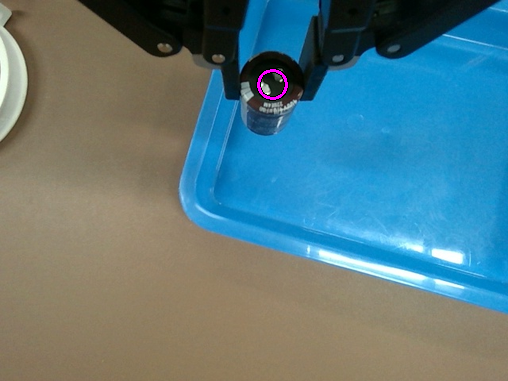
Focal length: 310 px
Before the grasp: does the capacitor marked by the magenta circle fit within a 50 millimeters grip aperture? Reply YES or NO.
YES
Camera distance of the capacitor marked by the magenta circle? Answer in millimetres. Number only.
142
